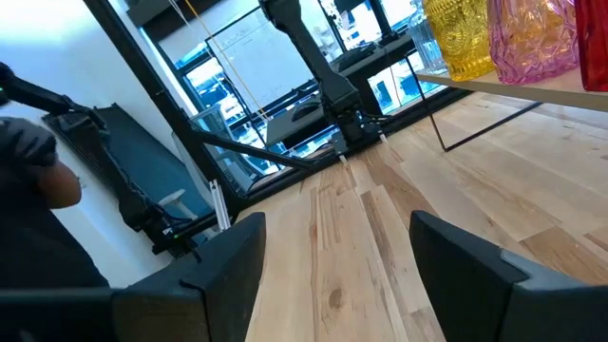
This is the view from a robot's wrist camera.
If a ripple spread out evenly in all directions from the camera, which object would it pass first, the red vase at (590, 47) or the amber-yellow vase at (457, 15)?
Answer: the red vase
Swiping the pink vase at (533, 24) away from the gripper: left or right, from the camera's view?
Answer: right
